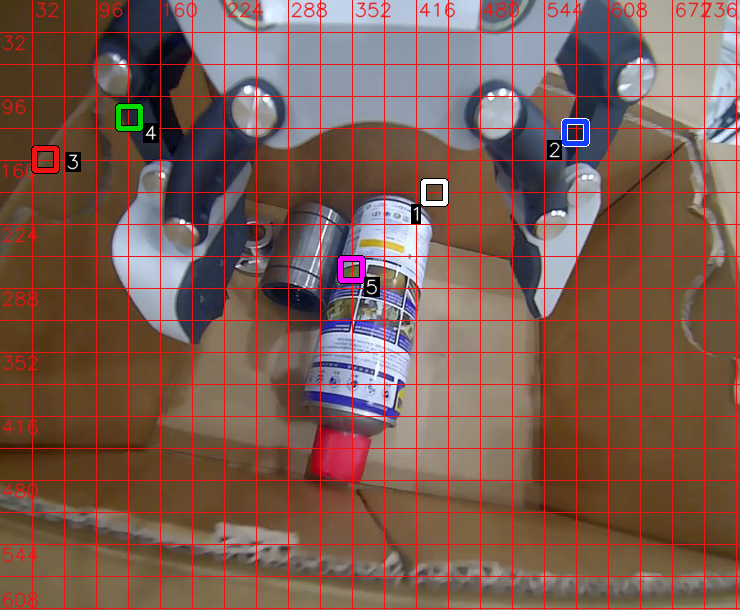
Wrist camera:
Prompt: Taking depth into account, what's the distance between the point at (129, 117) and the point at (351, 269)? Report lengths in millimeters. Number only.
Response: 153

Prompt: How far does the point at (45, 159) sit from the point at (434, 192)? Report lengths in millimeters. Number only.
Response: 230

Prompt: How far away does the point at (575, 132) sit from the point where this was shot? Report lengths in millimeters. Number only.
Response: 80

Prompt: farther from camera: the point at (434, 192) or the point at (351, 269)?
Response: point at (434, 192)

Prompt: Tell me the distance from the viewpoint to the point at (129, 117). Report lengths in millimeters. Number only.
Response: 74

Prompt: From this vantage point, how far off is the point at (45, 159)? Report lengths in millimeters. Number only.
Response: 113

